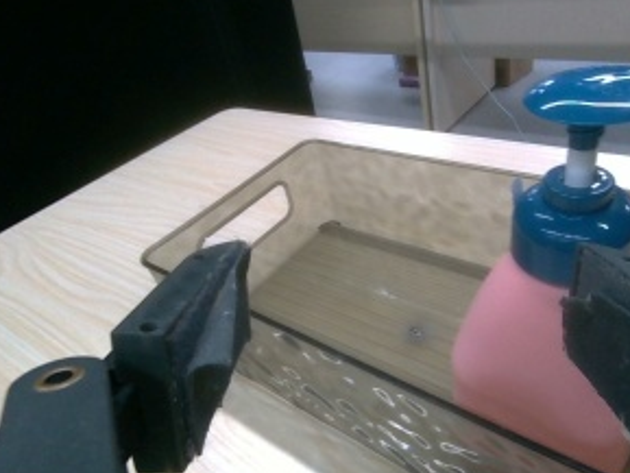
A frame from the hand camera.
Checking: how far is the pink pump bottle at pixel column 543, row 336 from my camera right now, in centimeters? 14.0cm
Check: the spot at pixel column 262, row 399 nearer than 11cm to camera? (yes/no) no
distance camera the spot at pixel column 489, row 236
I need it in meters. 0.300m
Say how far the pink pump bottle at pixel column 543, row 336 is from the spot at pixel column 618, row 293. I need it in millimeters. 68mm
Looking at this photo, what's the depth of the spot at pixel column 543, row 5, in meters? 1.330m
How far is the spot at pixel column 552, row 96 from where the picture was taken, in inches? 4.7in
